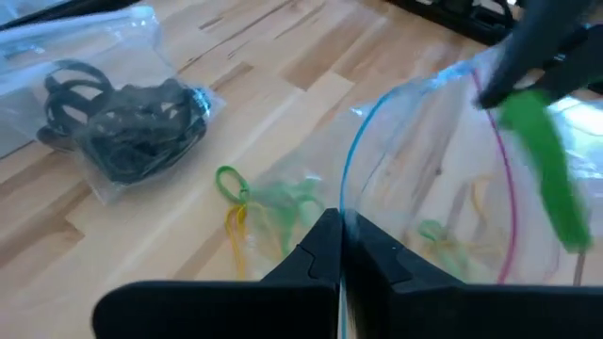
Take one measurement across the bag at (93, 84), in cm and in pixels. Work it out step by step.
Actual size ≈ 15.3 cm
Edges: (46, 22), (160, 173)
Apparent size = √((160 - 46)² + (173 - 22)²) = 189 px
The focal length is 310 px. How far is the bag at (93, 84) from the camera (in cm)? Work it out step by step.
Depth = focal length × actual size / apparent size = 310 × 15.3 / 189 = 25.1 cm
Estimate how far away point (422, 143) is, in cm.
32.8
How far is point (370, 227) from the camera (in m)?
0.087
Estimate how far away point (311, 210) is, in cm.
26.7
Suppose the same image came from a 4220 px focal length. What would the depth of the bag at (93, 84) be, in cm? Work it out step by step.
Depth = focal length × actual size / apparent size = 4220 × 15.3 / 189 = 341.6 cm
